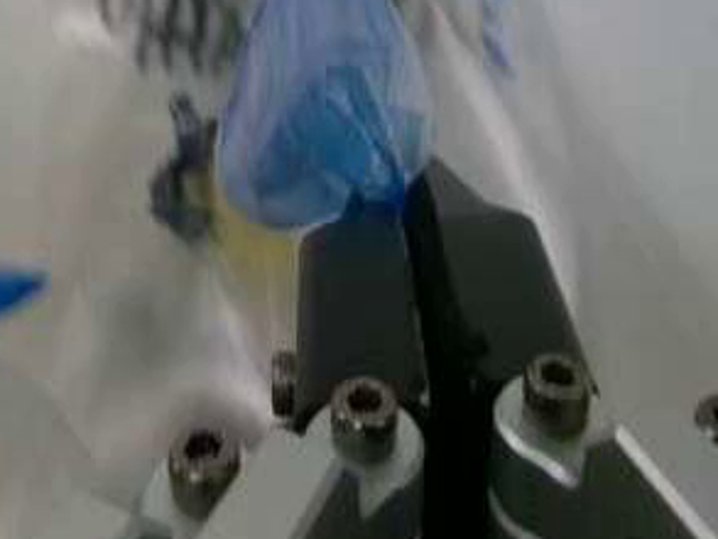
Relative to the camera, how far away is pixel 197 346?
1.428 feet

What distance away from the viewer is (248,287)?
426 millimetres

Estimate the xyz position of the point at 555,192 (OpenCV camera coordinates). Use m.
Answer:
(0.083, -0.025, 0.342)

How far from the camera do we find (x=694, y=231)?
384mm

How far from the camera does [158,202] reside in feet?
1.490

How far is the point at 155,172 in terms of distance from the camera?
45.3 cm

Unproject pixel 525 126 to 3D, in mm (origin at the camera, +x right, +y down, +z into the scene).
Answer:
(71, -47, 343)

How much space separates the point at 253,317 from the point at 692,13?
0.244 m

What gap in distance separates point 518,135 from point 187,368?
20.8 cm

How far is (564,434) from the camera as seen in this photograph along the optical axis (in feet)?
0.296

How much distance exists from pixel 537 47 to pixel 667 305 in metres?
0.114

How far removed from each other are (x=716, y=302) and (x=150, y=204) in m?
0.302

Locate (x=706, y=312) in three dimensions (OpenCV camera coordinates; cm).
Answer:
(16.3, 1.5, 38.4)

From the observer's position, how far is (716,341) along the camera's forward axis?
0.384 metres

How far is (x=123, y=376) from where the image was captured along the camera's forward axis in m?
0.463

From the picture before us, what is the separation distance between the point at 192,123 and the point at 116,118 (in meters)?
0.050

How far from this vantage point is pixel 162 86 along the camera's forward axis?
1.464 feet

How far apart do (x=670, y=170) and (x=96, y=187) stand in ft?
1.045
